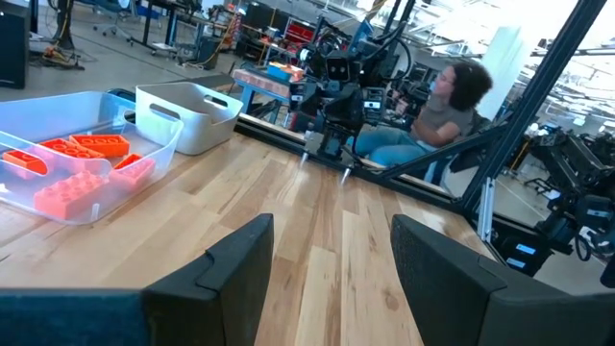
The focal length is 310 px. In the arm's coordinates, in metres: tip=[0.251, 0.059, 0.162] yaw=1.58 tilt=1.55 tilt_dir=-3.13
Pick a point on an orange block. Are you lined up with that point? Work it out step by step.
Orange block: pixel (67, 198)
Going straight down, the gripper lands: below the image
Gap right in the image ≈ -0.211 m
Gap up in the image ≈ 0.175 m
Image right, in the arm's axes = (cos(yaw), sin(yaw)) = (cos(1.58), sin(1.58)) = (-0.009, 1.000)
Image up, in the arm's axes = (-sin(yaw), cos(yaw)) = (-1.000, -0.009)
Move = gap right × image right + gap up × image up = -0.211 × (-0.009, 1.000) + 0.175 × (-1.000, -0.009) = (-0.173, -0.213) m
Goal = tip + move = (0.251, 0.059) + (-0.173, -0.213) = (0.078, -0.154) m
Length of the move = √((-0.173)² + (-0.213)²) = 0.274 m
Lined up (within 0.02 m)? 0.274 ≥ 0.02, so no
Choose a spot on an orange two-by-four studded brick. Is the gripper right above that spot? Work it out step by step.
Orange two-by-four studded brick: pixel (131, 172)
Going straight down, the gripper lands: below the image
Gap right in the image ≈ -0.186 m
Gap up in the image ≈ 0.240 m
Image right, in the arm's axes = (cos(yaw), sin(yaw)) = (cos(1.58), sin(1.58)) = (-0.009, 1.000)
Image up, in the arm's axes = (-sin(yaw), cos(yaw)) = (-1.000, -0.009)
Move = gap right × image right + gap up × image up = -0.186 × (-0.009, 1.000) + 0.240 × (-1.000, -0.009) = (-0.238, -0.188) m
Goal = tip + move = (0.251, 0.059) + (-0.238, -0.188) = (0.013, -0.129) m
Length of the move = √((-0.238)² + (-0.188)²) = 0.303 m
Lined up (within 0.02 m)? 0.303 ≥ 0.02, so no
